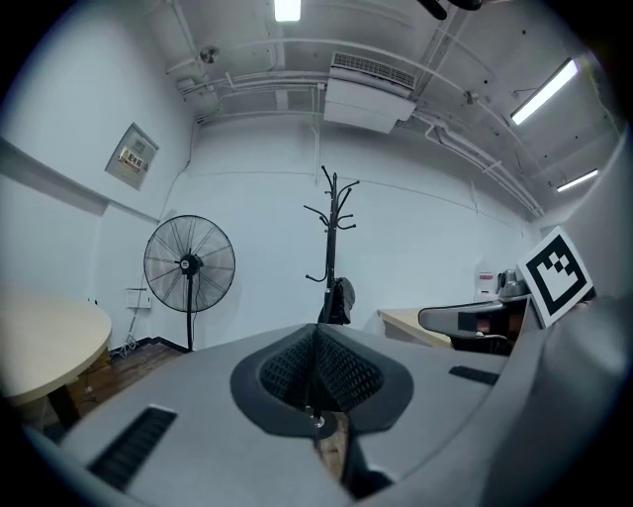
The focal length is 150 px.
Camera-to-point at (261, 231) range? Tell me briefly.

1.52 meters, roughly.

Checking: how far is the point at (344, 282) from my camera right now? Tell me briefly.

Somewhere near 0.94 meters.

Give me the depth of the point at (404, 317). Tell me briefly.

Roughly 1.14 meters from the viewpoint.

